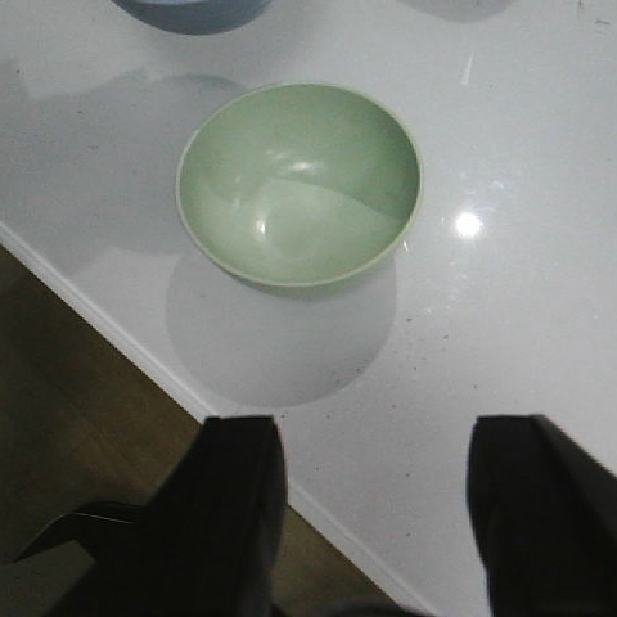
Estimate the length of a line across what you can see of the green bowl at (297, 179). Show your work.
Physical size ≈ 12.9 cm
Opposite edges: (176, 185), (419, 185)
Size in the image = 419 - 176 = 243 px
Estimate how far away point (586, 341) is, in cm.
36.6
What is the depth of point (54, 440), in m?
1.185
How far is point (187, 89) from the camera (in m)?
0.445
